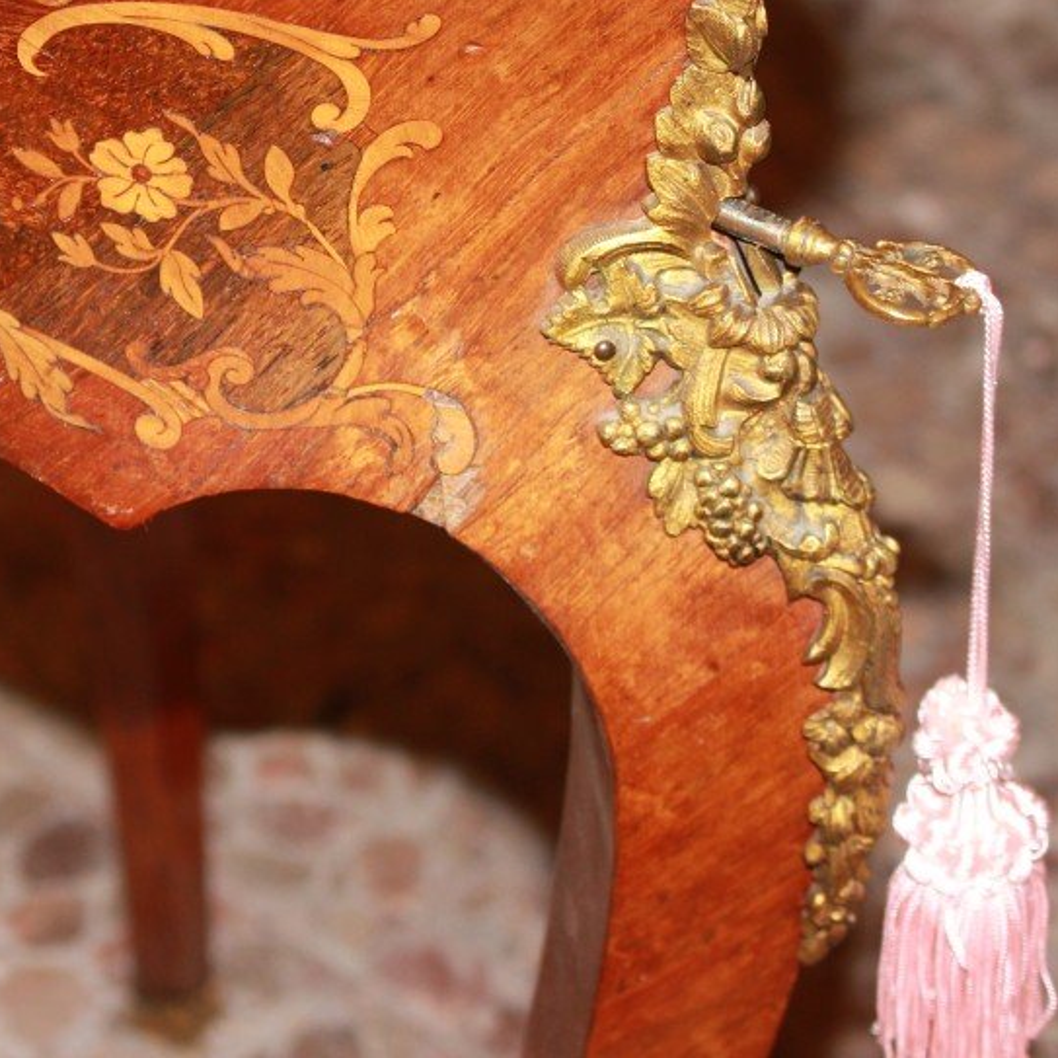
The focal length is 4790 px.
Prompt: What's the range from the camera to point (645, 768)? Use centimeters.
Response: About 91.3 cm.

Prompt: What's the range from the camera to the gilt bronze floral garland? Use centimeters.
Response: About 88.8 cm.

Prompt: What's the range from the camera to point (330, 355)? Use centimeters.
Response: About 89.5 cm.

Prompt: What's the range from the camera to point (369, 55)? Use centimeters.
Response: About 87.2 cm.

